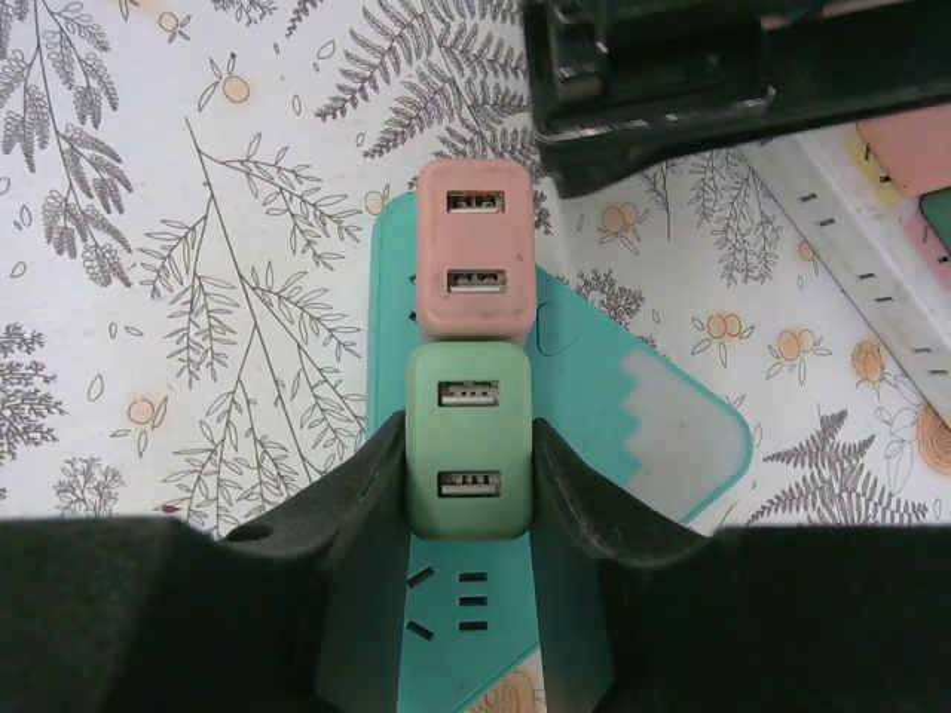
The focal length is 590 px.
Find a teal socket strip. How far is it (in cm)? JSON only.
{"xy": [654, 431], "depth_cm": 17.0}
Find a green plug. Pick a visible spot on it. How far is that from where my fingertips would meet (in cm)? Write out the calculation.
Where the fingertips would meet: at (471, 429), depth ~ 14.9 cm
Green plug: at (468, 389), depth ~ 12.3 cm
Ahead = object depth - fingertip depth = 12.3 - 14.9 = -2.6 cm
Right of the fingertips ~ 0.0 cm
Down from the fingertips ~ -1.2 cm
Distance = sqrt(ahead**2 + right**2 + down**2) = sqrt((-2.6)**2 + 0.0**2 + (-1.2)**2) = 2.9 cm
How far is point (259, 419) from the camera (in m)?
0.186
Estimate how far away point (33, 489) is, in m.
0.168
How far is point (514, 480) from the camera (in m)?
0.098
